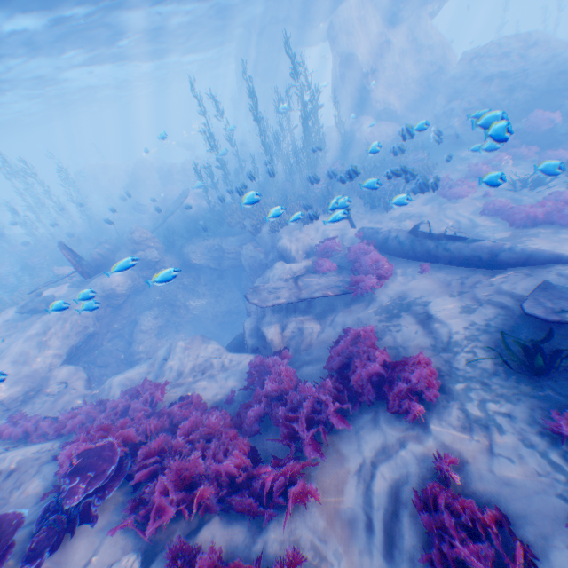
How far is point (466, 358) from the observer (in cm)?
536

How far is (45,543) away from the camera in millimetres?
4266

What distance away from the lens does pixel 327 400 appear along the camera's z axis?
18.2 feet

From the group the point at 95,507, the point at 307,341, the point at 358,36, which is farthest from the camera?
the point at 358,36

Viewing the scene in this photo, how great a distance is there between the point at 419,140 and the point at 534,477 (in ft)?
71.0

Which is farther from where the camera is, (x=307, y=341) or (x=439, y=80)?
(x=439, y=80)

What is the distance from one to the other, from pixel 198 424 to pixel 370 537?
3.89 meters

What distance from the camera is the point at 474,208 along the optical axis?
12875 millimetres

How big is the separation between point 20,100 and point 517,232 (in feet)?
146

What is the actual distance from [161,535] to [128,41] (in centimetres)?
3091

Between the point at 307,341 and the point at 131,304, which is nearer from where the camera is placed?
the point at 307,341

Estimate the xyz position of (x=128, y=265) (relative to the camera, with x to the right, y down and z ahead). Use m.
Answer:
(-3.96, -0.46, 7.21)

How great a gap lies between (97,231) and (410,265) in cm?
2733

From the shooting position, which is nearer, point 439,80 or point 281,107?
point 281,107

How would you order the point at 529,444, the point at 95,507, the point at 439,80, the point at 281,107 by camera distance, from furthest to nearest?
the point at 439,80 > the point at 281,107 > the point at 95,507 > the point at 529,444

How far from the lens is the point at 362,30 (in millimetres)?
19766

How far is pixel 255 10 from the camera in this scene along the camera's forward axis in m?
24.5

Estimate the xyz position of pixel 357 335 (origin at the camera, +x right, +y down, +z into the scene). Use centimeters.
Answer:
(190, 135, 736)

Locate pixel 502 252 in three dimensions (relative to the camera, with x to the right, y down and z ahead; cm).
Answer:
(599, -86, 778)

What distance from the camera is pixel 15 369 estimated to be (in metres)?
10.6

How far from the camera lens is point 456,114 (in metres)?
18.0

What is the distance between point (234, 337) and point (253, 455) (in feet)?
22.3

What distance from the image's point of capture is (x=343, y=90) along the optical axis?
2352cm
